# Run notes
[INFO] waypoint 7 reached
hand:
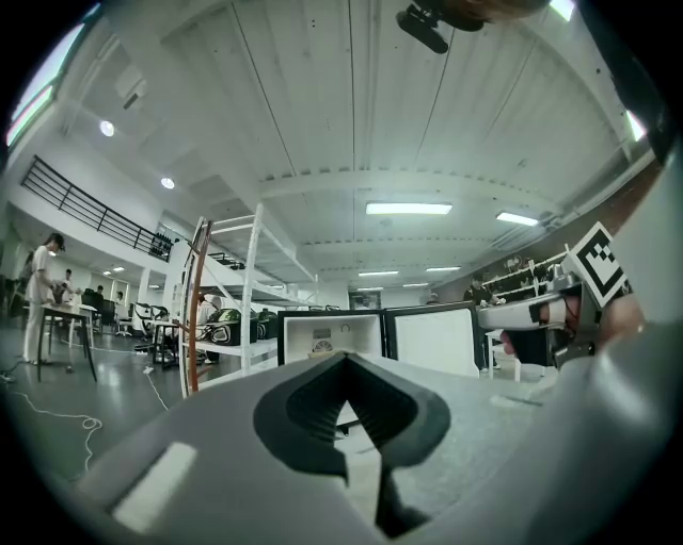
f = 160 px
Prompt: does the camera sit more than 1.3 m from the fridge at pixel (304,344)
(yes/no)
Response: No

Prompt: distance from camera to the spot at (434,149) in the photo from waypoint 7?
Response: 1.35 m

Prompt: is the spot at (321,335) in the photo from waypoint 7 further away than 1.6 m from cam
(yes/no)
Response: No

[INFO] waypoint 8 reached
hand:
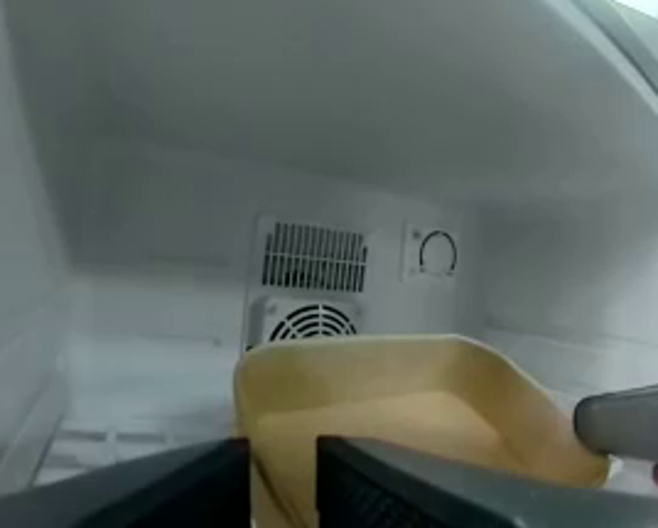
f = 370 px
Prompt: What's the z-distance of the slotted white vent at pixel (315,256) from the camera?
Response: 0.28 m

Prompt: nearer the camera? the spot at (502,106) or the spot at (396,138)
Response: The spot at (502,106)

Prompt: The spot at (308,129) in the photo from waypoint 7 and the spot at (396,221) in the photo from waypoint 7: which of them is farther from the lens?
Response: The spot at (396,221) in the photo from waypoint 7

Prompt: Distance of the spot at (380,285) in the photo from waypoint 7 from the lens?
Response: 4.92 m

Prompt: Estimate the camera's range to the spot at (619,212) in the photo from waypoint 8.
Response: 0.24 m

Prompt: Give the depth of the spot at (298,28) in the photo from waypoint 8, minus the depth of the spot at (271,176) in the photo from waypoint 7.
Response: -1.62 m

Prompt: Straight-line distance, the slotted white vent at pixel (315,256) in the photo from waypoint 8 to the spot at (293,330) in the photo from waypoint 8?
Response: 0.06 m

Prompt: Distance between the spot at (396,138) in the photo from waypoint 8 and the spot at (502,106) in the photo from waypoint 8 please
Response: 0.06 m

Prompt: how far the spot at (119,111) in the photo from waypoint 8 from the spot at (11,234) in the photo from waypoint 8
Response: 0.10 m

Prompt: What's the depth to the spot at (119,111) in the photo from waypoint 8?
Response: 0.16 m

